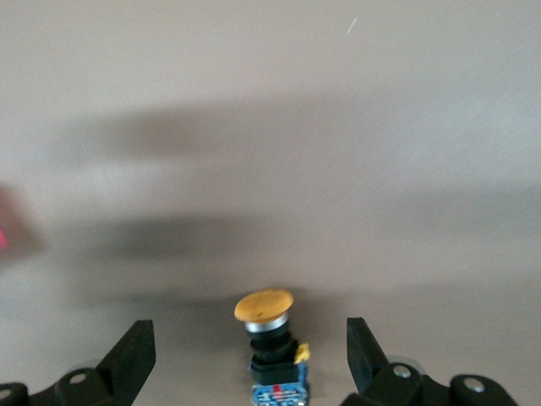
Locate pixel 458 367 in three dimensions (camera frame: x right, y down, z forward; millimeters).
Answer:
(123, 108, 215)

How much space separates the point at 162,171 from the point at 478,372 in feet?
0.841

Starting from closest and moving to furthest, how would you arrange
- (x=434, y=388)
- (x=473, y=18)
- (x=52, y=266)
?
(x=434, y=388)
(x=473, y=18)
(x=52, y=266)

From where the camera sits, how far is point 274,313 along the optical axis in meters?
0.204

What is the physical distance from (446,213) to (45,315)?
1.040ft

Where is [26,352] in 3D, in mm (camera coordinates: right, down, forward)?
(-207, 125, 273)

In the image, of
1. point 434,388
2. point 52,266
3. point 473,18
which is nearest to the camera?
point 434,388

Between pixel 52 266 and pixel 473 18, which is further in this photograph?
pixel 52 266

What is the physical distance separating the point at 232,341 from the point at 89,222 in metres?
0.143

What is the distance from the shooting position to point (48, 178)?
0.257 metres

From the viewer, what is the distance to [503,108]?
0.200 m

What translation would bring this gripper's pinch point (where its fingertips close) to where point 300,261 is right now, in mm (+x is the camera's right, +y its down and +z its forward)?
(30, -20, 64)

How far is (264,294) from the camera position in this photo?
22.5cm

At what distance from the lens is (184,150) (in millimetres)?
236

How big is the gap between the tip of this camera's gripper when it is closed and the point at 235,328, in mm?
83

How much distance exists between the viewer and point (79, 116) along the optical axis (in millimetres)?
248

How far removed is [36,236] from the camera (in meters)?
0.263

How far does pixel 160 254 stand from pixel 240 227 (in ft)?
0.217

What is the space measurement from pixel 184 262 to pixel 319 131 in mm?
135

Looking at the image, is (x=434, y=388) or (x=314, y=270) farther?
(x=314, y=270)

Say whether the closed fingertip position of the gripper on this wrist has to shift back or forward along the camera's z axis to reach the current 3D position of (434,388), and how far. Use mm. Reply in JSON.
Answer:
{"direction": "back", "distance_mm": 61}

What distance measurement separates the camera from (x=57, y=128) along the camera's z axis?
0.252 m

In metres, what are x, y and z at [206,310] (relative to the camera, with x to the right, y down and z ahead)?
(-0.049, 0.079, 0.242)

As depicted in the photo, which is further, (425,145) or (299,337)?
(299,337)

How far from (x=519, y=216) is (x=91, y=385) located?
0.784 ft

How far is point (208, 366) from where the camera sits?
245 millimetres

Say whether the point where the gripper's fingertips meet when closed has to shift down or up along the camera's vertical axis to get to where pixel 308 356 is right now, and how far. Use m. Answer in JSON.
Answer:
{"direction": "down", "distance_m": 0.047}
